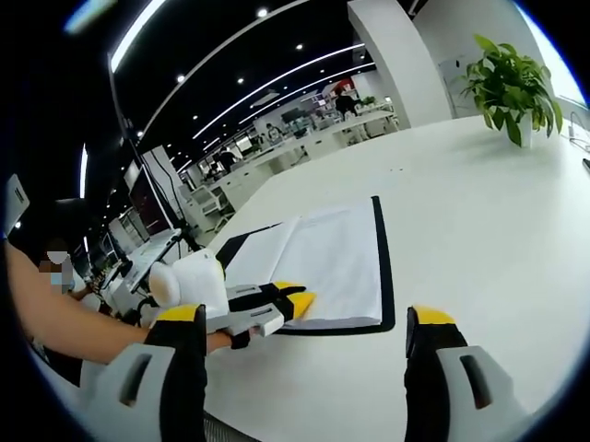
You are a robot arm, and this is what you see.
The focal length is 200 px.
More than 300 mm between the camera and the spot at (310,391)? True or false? false
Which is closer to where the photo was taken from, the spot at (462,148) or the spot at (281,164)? the spot at (462,148)
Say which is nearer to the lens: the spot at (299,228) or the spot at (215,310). the spot at (215,310)
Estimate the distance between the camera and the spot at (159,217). approx. 515 mm
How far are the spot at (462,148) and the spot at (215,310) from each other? approx. 720 mm
